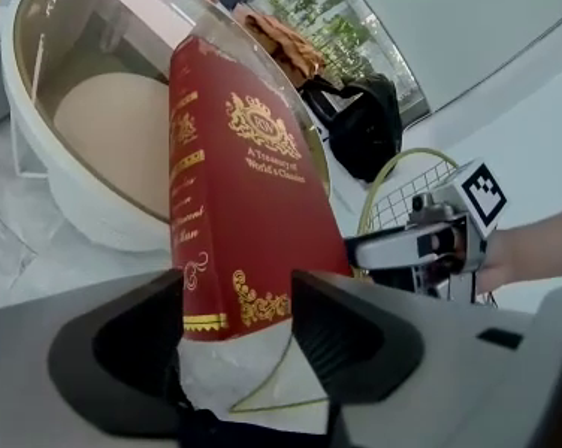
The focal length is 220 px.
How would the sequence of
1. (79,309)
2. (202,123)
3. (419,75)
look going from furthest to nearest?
(419,75) > (202,123) > (79,309)

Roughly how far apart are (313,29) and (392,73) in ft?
1.345

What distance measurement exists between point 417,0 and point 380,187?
2.343 feet

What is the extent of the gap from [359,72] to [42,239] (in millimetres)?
1273

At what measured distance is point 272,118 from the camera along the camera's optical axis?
21.7 centimetres

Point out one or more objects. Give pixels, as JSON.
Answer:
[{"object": "book", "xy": [233, 191]}]

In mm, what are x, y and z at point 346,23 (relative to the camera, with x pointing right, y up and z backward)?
(319, 821, -712)

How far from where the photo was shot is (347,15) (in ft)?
2.200

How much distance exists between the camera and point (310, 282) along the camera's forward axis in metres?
0.090

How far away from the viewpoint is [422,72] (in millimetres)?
686

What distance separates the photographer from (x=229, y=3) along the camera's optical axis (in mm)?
573

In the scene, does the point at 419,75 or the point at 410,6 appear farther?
the point at 419,75

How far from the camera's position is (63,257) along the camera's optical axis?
0.343 meters

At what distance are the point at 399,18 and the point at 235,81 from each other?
0.824 meters

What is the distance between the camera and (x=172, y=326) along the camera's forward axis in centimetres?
8.9

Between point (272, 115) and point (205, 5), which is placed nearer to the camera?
point (272, 115)

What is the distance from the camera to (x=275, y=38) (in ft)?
1.786

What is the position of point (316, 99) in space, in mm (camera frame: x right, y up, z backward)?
(158, 495, -821)
